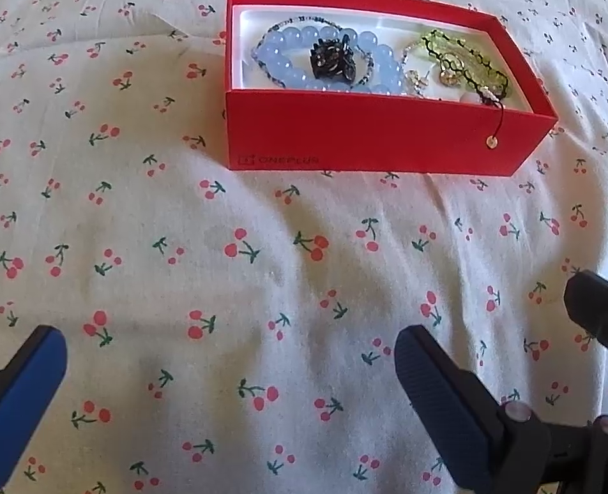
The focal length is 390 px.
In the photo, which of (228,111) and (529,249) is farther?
(529,249)

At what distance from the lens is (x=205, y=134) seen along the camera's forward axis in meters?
0.20

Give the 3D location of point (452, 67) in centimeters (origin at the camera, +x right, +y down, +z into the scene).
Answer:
(9.2, -10.1, 20.3)

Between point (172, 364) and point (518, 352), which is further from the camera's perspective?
point (518, 352)

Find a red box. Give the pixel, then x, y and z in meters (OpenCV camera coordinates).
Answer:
[372,143], at (0.034, -0.049, 0.185)

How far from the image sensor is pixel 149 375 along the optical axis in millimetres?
152

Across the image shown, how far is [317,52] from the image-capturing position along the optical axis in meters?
0.18

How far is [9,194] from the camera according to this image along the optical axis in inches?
6.86

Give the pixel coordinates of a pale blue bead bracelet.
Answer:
[283,63]

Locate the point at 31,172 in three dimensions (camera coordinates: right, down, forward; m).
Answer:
(-0.152, -0.041, 0.180)

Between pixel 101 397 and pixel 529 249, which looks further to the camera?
pixel 529 249

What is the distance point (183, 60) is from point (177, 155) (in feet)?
0.25

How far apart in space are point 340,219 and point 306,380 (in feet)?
0.26

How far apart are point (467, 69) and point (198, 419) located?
231mm

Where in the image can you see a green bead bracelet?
(468, 57)

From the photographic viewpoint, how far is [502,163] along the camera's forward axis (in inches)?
8.18

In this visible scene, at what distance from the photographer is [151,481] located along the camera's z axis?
13.2 cm

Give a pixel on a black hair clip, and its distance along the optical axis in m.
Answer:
(331, 59), 0.179 m

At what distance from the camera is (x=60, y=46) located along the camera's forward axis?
214 mm

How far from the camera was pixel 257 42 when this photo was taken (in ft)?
0.60

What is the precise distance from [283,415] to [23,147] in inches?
8.15

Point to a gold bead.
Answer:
[491,142]
